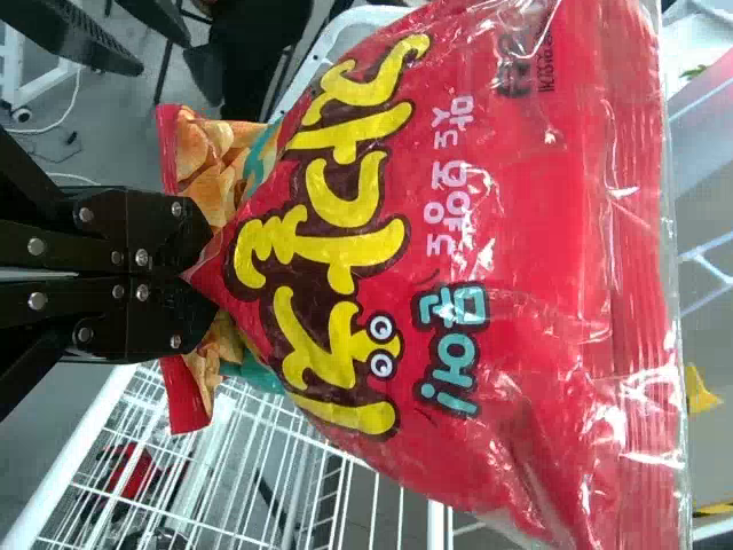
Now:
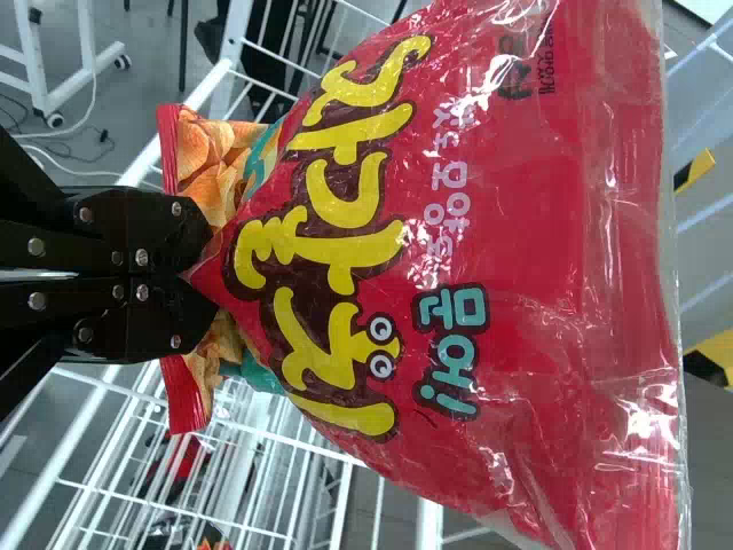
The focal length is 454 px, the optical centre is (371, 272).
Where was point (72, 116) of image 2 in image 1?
[43, 112]
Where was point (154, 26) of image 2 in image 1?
[133, 37]
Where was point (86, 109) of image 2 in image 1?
[57, 108]
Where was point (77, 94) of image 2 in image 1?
[48, 91]
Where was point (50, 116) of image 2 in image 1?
[18, 110]
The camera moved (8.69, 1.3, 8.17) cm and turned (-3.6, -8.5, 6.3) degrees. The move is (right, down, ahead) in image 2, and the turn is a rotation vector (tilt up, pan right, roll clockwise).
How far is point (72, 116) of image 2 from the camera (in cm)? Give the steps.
In image 1: (43, 112)
Lens distortion: small
With the camera's turn undone = (43, 112) rotated by (3.6, 8.5, -6.3) degrees = (115, 127)
Shift in x = 115 - 72 = 43 px
Pixels from centre = 115 - 371 = -256 px
Depth = (focal length * move right - pixels from centre * move ahead) / shift = (454 * 8.69 - (-256) * 8.17) / 43 = (3945.26 - (-2091.52)) / 43 = 6036.78 / 43 = 140.4 cm
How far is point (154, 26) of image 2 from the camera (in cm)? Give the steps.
In image 1: (133, 37)
Lens distortion: small
With the camera's turn undone = (133, 37) rotated by (3.6, 8.5, -6.3) degrees = (183, 41)
Shift in x = 183 - 154 = 29 px
Pixels from centre = 183 - 371 = -188 px
Depth = (focal length * move right - pixels from centre * move ahead) / shift = (454 * 8.69 - (-188) * 8.17) / 29 = (3945.26 - (-1535.96)) / 29 = 5481.22 / 29 = 189.0 cm
